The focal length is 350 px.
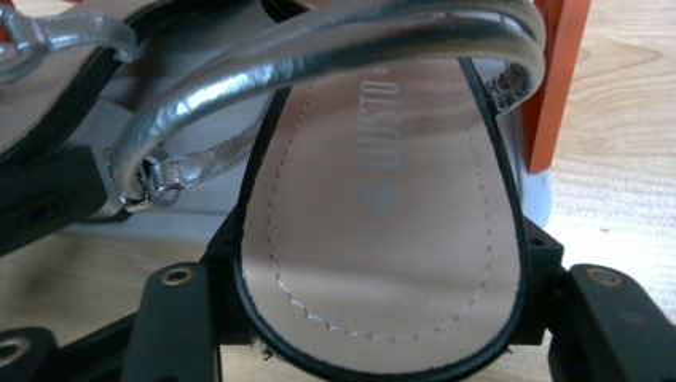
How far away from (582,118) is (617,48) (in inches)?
1.56

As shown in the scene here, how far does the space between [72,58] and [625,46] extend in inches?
8.71

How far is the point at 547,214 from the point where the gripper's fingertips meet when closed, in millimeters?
63

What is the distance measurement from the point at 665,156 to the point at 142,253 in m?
0.216

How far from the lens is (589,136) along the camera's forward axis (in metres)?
0.136

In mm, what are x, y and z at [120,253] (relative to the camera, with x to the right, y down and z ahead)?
(-100, 29, 159)

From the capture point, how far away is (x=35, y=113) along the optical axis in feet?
0.368

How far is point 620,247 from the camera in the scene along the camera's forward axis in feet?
0.392

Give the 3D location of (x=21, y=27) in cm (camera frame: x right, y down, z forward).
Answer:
(-8.8, -4.6, 9.7)

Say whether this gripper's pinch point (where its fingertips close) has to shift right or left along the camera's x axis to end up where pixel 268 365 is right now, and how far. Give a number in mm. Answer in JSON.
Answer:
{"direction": "left", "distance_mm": 32}

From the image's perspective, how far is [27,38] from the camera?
0.321ft

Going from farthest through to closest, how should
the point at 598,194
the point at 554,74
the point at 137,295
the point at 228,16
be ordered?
the point at 228,16 → the point at 137,295 → the point at 598,194 → the point at 554,74

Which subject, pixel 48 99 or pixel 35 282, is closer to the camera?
pixel 48 99

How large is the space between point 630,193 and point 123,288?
20.8 cm

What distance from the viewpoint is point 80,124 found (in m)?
0.124

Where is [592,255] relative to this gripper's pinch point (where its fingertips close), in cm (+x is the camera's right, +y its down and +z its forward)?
(8.0, 1.6, 0.8)

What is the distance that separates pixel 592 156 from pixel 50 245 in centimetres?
24.6

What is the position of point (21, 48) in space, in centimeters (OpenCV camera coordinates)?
(-9.0, -4.0, 9.8)

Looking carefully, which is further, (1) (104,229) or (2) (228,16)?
(2) (228,16)

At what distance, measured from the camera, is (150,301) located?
0.060m

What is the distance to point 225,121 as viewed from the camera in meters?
0.165

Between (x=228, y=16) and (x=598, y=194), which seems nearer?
(x=598, y=194)

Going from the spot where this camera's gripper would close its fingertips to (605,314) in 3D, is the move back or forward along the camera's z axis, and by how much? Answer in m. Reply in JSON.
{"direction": "back", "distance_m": 0.056}

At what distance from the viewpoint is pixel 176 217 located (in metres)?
0.149

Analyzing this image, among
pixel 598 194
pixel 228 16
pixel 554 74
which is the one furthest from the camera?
pixel 228 16

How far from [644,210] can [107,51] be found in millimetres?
203

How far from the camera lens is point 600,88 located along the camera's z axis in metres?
0.143
